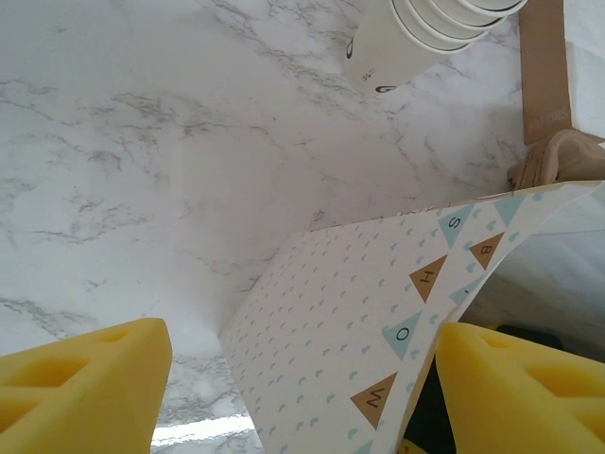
**Is pixel (283, 16) nearer the camera than pixel (146, 399), or is it the reverse?**
Pixel (146, 399).

**the depth at pixel (212, 90)?**
~33 centimetres.

**Tell me the distance from the viewpoint to pixel (212, 146).**
~33 centimetres.

**How far is pixel (243, 204) located from pixel (283, 16)?**
~19 centimetres.

**From where this photo was taken, how far away is pixel (243, 204)?**
~33 centimetres.

**Tell me the distance from the viewpoint to pixel (264, 198).**
~34 centimetres.

**What is the distance between the camera and pixel (206, 218)?**
~32 centimetres.

**I'd like to know the distance between pixel (212, 90) and pixel (146, 399).**
~30 centimetres.

